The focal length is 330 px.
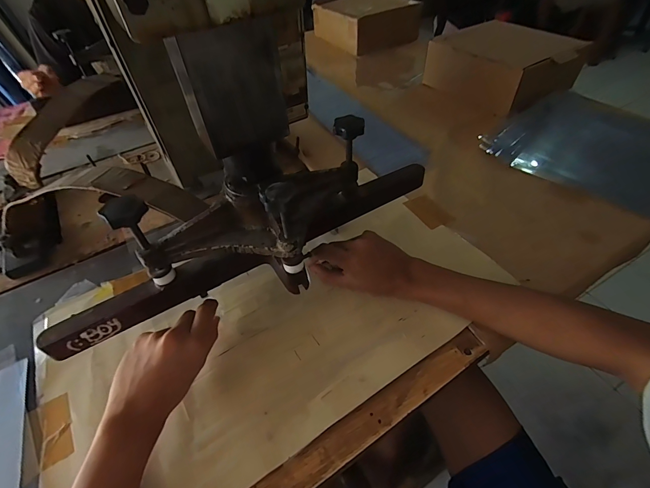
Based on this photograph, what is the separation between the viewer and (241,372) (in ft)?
1.223

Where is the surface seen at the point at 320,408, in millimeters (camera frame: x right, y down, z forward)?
(-4, 169, 337)

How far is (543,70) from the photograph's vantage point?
26.10 inches

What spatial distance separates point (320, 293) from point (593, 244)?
400 millimetres

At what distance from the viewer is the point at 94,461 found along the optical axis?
0.905 feet

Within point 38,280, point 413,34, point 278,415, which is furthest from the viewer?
point 413,34

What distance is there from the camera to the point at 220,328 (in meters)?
0.408

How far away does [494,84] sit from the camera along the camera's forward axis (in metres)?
0.703

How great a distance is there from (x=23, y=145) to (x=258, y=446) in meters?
0.609

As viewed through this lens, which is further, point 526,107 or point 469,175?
point 526,107

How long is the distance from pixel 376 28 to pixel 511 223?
0.746m

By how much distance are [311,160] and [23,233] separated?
466mm

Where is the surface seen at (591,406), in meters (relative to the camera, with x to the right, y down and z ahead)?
(0.830, 0.504, 1.002)

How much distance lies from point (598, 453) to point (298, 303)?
3.859ft

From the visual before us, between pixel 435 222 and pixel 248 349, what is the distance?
0.332 metres

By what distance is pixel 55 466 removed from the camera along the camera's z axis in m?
0.323

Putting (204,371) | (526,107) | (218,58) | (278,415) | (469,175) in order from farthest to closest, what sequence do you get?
1. (526,107)
2. (469,175)
3. (204,371)
4. (278,415)
5. (218,58)

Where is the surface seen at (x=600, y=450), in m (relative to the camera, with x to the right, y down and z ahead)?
(0.840, 0.629, 0.979)

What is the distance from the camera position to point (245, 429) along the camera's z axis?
33.2 cm

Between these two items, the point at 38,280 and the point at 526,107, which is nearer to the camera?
the point at 38,280

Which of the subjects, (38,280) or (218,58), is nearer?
(218,58)

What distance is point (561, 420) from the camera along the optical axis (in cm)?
104.9

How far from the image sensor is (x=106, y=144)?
74.0 cm
